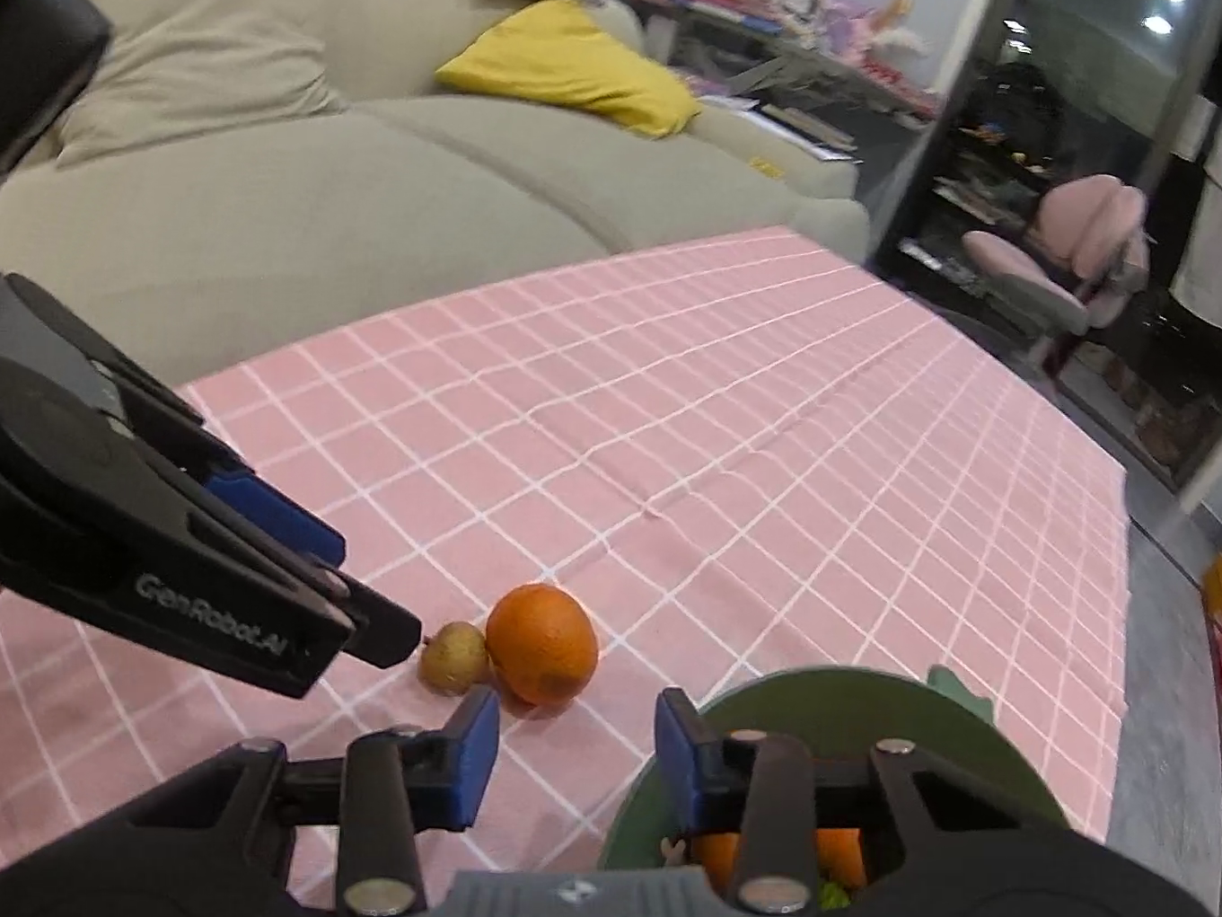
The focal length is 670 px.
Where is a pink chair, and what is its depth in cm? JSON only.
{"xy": [1057, 253], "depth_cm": 167.0}
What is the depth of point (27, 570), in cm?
7.4
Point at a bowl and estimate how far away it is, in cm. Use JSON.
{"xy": [805, 702], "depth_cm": 21.2}
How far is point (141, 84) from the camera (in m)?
0.54
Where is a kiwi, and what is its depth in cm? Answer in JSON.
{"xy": [455, 655], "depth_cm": 25.1}
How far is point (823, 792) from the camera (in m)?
0.09
